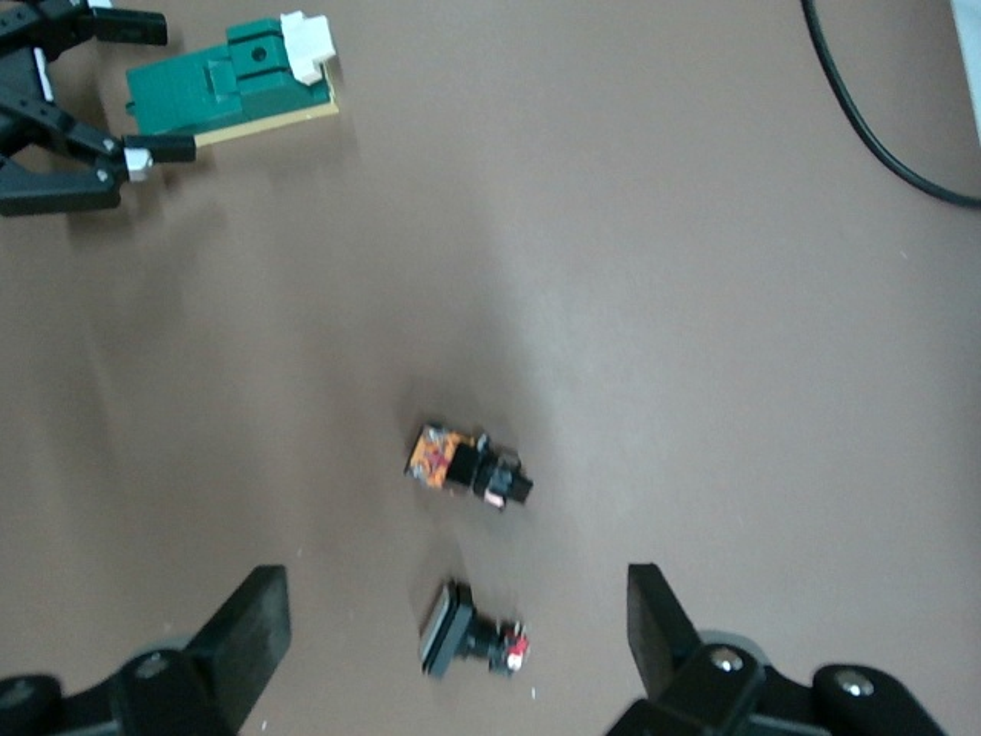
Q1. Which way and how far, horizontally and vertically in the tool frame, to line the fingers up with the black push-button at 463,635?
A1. 7 millimeters to the left / 128 millimeters down

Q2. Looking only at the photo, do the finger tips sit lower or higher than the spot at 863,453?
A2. lower

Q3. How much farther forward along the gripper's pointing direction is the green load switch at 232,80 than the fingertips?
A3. 222 millimeters

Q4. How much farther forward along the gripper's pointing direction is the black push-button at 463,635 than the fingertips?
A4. 191 millimeters

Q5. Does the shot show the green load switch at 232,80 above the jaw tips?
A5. yes

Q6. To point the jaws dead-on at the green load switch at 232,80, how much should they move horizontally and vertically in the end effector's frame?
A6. 147 millimeters to the left / 212 millimeters up

